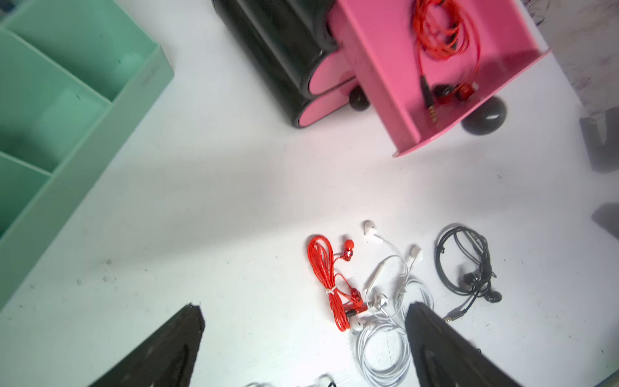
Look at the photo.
### Depth estimate for the spot at (409,137), please.
around 5.8 inches

### The spot at (175,56) is how far from the camera?
around 11.3 inches

### Distance of the spot at (227,76) relative to the spot at (92,195)?
around 8.0 inches

### What's the depth to the spot at (92,195)?
around 9.0 inches

